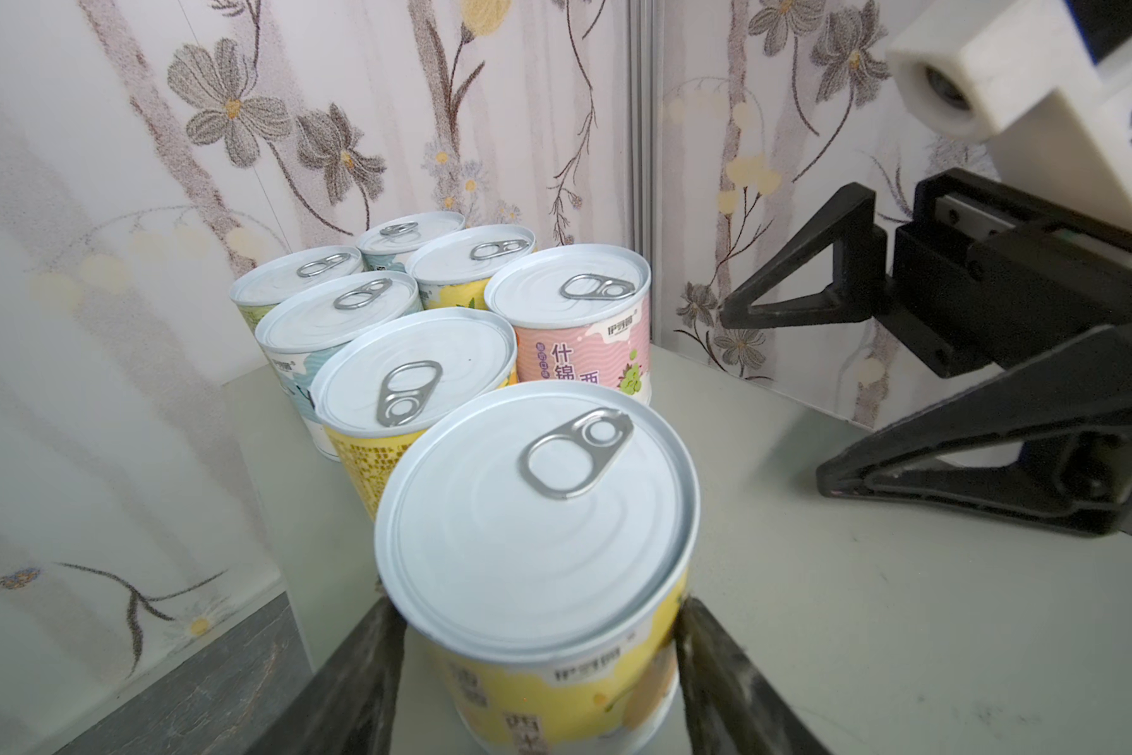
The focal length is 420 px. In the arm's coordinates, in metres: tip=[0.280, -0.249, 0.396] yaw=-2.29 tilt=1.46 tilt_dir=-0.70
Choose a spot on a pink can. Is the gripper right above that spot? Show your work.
Pink can: at (570, 295)
Spot straight below the gripper: (535, 615)
Gap right in the image ≈ 0.017 m
Gap up in the image ≈ 0.117 m
Image right, in the arm's axes = (cos(yaw), sin(yaw)) = (cos(-2.29), sin(-2.29)) = (-0.659, -0.752)
Image up, in the arm's axes = (-sin(yaw), cos(yaw)) = (0.752, -0.659)
Move = gap right · image right + gap up · image up = 0.017 · (-0.659, -0.752) + 0.117 · (0.752, -0.659) = (0.077, -0.090) m
Target = tip + move = (0.280, -0.249) + (0.077, -0.090) = (0.357, -0.339) m
Length of the move = √(0.077² + (-0.090)²) = 0.118 m
Lined up (within 0.02 m)? 0.118 ≥ 0.02, so no
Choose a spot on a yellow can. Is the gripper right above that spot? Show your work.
Yellow can: at (431, 358)
Spot straight below the gripper: (535, 615)
Gap right in the image ≈ -0.038 m
Gap up in the image ≈ 0.084 m
Image right, in the arm's axes = (cos(yaw), sin(yaw)) = (cos(-2.29), sin(-2.29)) = (-0.659, -0.752)
Image up, in the arm's axes = (-sin(yaw), cos(yaw)) = (0.752, -0.659)
Move = gap right · image right + gap up · image up = -0.038 · (-0.659, -0.752) + 0.084 · (0.752, -0.659) = (0.088, -0.027) m
Target = tip + move = (0.280, -0.249) + (0.088, -0.027) = (0.368, -0.276) m
Length of the move = √(0.088² + (-0.027)²) = 0.092 m
Lined up (within 0.02 m)? 0.092 ≥ 0.02, so no
